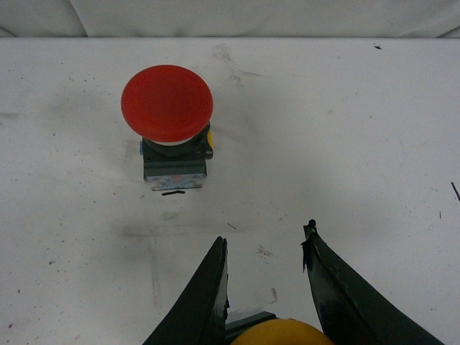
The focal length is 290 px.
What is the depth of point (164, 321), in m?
0.06
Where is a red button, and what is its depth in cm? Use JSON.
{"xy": [167, 100], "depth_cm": 12.0}
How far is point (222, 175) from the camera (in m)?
0.19
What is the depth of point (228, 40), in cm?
23.4
